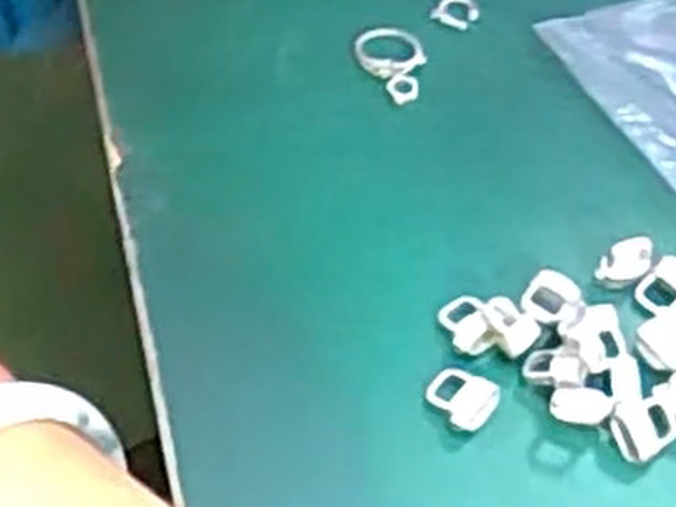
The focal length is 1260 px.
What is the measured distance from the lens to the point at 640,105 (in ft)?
1.29

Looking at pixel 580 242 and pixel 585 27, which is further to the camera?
pixel 585 27

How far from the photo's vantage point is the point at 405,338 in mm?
349

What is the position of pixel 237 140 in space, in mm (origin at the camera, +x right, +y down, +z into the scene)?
(-31, -35, 390)

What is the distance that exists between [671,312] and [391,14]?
0.14 m

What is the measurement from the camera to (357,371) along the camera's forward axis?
13.55 inches

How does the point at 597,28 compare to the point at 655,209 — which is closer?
the point at 655,209

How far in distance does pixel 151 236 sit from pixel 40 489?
131 millimetres

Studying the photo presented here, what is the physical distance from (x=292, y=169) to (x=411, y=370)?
3.02 inches

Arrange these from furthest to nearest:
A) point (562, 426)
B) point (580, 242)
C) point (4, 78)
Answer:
point (4, 78)
point (580, 242)
point (562, 426)

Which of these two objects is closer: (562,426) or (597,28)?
(562,426)

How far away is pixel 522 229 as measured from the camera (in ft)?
1.22

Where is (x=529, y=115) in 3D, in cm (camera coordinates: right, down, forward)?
(6.1, -4.4, 40.0)

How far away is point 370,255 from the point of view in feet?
1.19

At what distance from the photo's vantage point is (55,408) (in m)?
0.27

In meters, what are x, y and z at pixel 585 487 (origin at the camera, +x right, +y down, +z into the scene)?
(0.064, 0.061, 0.325)

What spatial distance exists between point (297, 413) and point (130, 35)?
5.84 inches

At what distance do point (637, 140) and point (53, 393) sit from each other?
0.20 meters

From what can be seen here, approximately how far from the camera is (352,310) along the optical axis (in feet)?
1.17

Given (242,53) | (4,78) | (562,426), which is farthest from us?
(4,78)

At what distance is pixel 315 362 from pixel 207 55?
118 millimetres

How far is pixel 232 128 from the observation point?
1.287ft

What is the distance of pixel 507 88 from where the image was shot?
40.8 cm
